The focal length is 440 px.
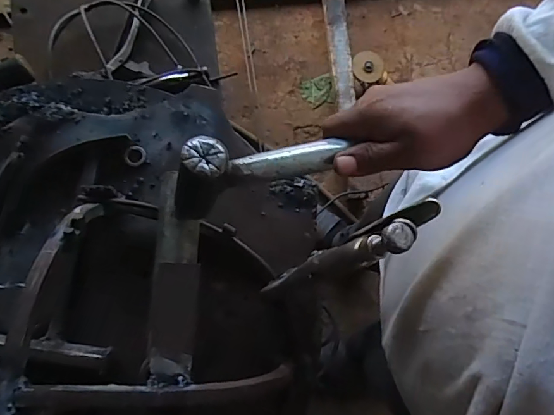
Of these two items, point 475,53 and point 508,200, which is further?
point 475,53

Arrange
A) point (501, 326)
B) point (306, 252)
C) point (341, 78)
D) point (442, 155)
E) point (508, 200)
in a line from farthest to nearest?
point (341, 78) > point (306, 252) > point (442, 155) > point (508, 200) > point (501, 326)

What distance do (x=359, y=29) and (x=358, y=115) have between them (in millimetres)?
1111

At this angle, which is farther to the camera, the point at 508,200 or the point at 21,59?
the point at 21,59

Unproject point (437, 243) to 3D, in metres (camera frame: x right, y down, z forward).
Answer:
(0.097, 0.022, 0.263)

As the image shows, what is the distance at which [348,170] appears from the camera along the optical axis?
326 mm

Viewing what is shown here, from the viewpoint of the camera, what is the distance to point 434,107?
1.006 ft

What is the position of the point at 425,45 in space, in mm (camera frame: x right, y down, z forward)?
(454, -494, 1328)

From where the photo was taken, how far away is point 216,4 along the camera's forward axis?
129.0 centimetres

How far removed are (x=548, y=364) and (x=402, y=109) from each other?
18.8 centimetres

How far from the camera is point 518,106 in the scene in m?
0.30

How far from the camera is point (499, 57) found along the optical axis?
0.30 meters

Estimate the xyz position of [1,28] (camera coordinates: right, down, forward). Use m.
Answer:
(-0.784, -0.510, 1.241)

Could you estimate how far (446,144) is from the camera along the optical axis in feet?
1.02

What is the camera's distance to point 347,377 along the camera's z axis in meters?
1.01

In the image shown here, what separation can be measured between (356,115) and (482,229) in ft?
0.43

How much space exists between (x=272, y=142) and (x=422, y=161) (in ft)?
3.13

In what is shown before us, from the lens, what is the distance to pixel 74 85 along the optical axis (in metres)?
0.41

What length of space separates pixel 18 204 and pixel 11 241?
33mm

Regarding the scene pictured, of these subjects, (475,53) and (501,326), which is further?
(475,53)

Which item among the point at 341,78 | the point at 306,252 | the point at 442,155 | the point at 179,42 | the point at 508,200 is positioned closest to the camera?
the point at 508,200

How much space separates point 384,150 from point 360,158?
0.058ft

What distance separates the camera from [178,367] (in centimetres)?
27.0
